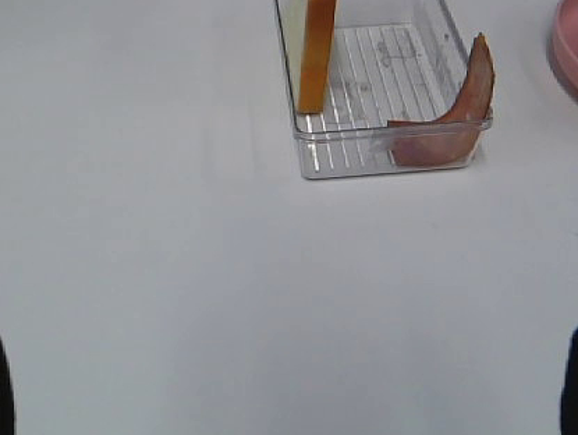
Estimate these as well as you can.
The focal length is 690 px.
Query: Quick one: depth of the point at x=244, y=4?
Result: Maybe 0.619 m.
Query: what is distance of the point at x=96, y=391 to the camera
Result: Approximately 0.387 m.
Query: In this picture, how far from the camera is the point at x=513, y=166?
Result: It's 0.495 m away.
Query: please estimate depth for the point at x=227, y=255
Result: Maybe 0.445 m.
